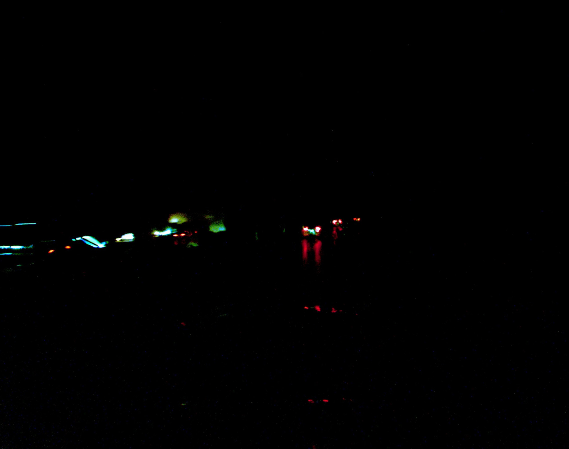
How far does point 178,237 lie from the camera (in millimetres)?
37842

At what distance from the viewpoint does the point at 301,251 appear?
1143 cm

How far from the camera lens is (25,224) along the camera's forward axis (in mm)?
26018

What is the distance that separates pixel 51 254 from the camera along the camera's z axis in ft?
46.3

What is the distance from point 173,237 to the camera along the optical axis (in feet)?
123

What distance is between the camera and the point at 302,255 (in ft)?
31.9

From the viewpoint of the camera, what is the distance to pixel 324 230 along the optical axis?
19.5m

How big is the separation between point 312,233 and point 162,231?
12.5m

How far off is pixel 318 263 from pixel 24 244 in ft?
121

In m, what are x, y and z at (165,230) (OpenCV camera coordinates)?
(-5.74, 0.35, 9.94)

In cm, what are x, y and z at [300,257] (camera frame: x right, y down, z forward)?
(55, 152, 971)

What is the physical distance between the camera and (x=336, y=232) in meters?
44.0

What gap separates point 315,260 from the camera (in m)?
8.80

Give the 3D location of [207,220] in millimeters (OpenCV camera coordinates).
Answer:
(-3986, -137, 10474)

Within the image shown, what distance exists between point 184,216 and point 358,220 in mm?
55388
